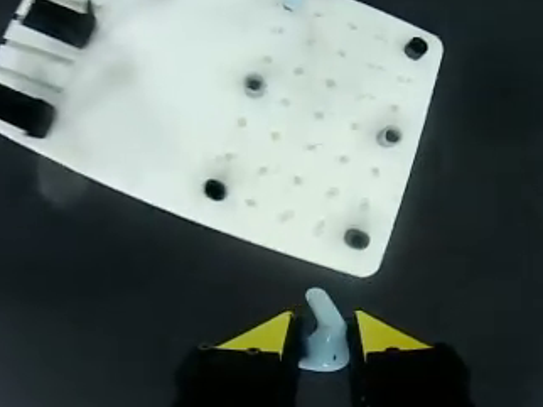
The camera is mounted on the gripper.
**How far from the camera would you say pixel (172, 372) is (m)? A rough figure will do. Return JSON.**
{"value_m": 0.20}

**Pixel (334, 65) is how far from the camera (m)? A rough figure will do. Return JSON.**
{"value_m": 0.19}

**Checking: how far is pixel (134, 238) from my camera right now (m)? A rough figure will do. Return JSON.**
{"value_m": 0.20}

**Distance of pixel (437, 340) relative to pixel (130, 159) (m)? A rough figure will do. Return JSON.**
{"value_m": 0.22}

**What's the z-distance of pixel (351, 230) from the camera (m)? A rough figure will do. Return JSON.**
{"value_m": 0.19}

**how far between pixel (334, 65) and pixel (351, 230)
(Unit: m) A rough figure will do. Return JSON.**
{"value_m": 0.10}

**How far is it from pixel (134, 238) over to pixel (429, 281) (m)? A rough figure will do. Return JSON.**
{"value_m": 0.18}

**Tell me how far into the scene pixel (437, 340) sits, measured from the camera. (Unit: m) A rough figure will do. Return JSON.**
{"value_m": 0.20}

